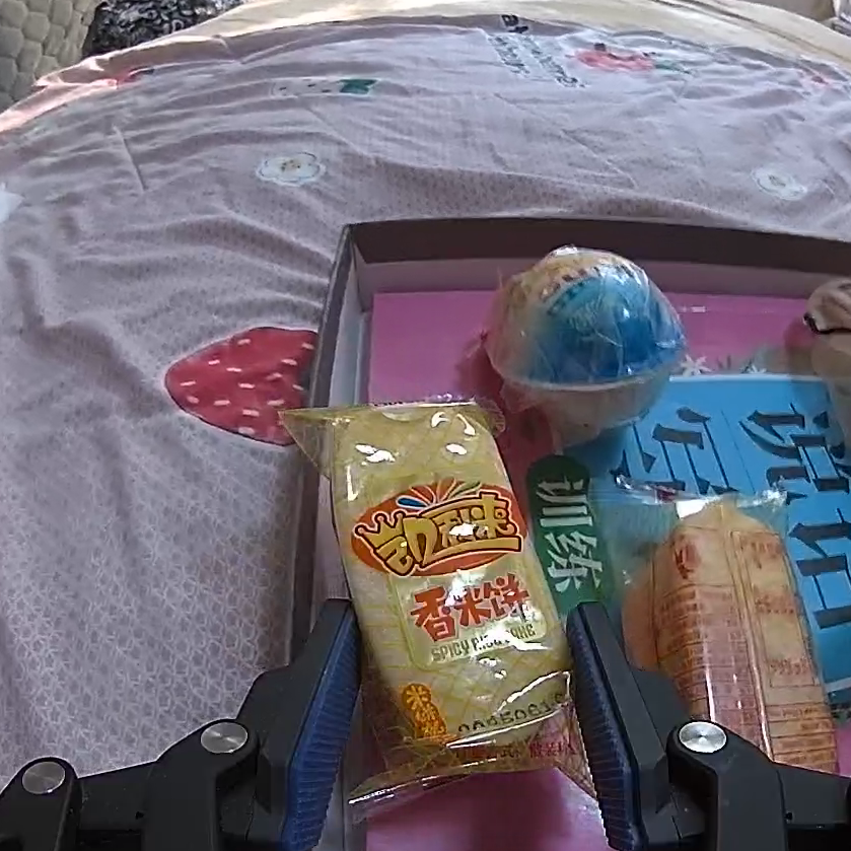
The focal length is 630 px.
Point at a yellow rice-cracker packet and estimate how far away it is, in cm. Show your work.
Location: (455, 603)
Edge pixels: (352, 602), (541, 568)
Size in pixels = √((541 - 352)² + (602 - 568)²) = 192 px
Actual size ≈ 3.8 cm
Distance from the camera = focal length · actual size / size in pixels = 630 · 3.8 / 192 = 12.5 cm
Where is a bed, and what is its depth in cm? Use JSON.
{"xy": [24, 420], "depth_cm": 18.9}
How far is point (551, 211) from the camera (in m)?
0.262
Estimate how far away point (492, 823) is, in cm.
12.0
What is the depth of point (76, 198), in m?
0.291
